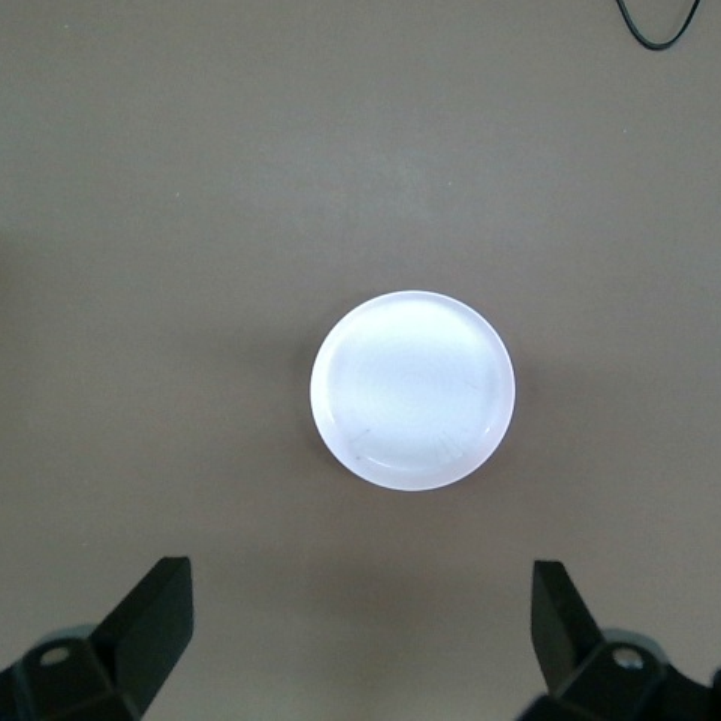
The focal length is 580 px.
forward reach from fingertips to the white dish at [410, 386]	37.7 cm
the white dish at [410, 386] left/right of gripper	right
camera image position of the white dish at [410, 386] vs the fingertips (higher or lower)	higher
